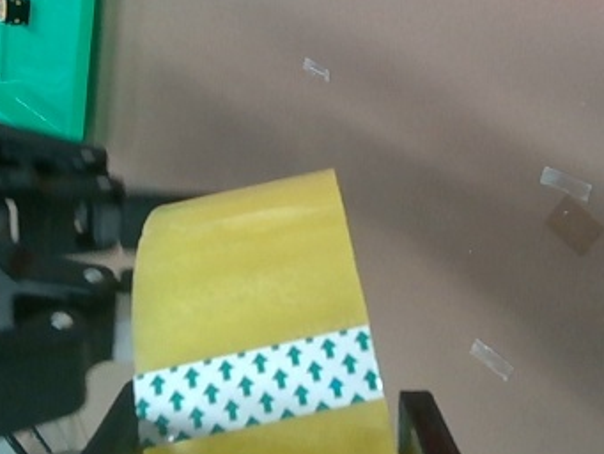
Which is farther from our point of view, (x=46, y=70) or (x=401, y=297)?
(x=46, y=70)

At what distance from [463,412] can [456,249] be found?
0.380ft

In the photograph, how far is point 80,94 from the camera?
0.743 metres

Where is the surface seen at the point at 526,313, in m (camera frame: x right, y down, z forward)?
(0.141, 0.054, 0.429)

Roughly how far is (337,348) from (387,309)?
0.383 meters

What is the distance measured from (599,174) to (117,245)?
10.50 inches

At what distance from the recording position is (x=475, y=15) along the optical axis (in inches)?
16.19

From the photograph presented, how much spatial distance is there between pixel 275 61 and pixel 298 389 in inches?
17.37

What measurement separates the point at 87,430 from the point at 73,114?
0.407 metres

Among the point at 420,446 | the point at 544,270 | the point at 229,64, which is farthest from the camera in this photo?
the point at 229,64

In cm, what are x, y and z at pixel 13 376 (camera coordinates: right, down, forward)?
(-7.3, 3.8, 18.0)

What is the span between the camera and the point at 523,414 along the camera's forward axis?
445 mm

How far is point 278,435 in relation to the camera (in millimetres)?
134

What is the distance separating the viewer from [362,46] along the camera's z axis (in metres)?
0.478

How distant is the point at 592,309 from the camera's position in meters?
0.398

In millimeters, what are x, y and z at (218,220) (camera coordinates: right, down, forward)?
(-19, -2, 156)

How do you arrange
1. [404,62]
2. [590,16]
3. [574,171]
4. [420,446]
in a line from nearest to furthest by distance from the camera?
[420,446] → [590,16] → [574,171] → [404,62]

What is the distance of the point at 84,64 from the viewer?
0.730m

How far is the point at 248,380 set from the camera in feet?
0.441

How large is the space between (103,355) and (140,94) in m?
0.525

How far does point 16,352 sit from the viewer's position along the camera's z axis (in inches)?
7.07

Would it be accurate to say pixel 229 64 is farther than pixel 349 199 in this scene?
Yes
